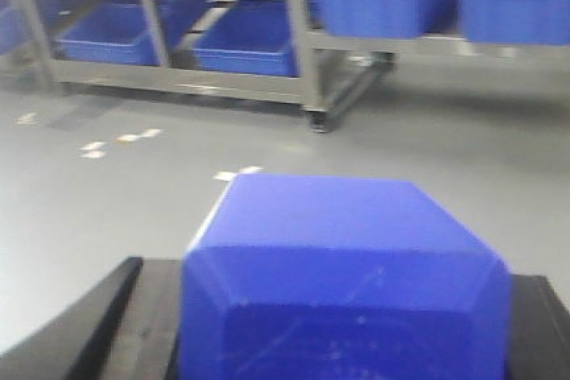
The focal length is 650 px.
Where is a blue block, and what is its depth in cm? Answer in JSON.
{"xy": [343, 308], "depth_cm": 7.8}
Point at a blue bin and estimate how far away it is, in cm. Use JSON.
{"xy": [516, 0], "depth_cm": 185.3}
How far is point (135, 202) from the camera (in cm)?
212.4
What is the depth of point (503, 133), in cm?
223.5
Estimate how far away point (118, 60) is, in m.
2.74
